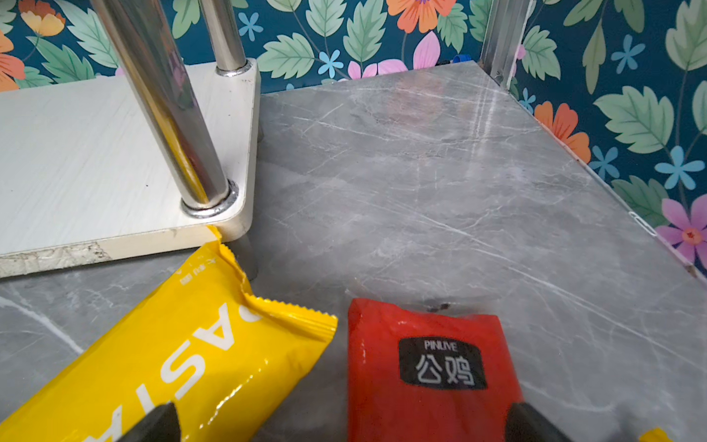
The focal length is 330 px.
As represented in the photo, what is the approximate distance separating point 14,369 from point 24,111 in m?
0.191

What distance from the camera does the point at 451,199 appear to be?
0.876 feet

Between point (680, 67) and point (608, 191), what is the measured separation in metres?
0.105

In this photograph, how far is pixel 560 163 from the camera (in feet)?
0.949

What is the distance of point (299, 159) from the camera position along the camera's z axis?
0.311m

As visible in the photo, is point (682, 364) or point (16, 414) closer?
point (16, 414)

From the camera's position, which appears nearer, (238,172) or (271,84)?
(238,172)

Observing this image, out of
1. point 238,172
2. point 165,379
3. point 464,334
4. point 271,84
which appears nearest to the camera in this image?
point 165,379

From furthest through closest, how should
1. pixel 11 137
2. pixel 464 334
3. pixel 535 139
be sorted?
pixel 535 139, pixel 11 137, pixel 464 334

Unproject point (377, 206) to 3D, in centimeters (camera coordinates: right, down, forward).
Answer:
(1.9, -1.0, 26.5)

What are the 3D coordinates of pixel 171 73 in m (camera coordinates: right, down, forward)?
(-0.073, -0.055, 0.132)

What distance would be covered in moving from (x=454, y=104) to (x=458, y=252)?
0.622 feet

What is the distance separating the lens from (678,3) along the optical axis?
0.864ft

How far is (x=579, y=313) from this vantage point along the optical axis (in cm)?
20.0

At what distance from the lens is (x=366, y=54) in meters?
0.435

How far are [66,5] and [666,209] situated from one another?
0.603 meters

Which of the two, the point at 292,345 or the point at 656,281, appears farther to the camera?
the point at 656,281

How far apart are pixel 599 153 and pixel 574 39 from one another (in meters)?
0.114

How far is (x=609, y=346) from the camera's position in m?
0.186

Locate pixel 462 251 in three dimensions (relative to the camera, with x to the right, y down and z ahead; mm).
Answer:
(75, 20, 233)

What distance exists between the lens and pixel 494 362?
161mm

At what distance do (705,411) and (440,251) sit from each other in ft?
0.473

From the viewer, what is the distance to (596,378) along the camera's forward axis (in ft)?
0.576
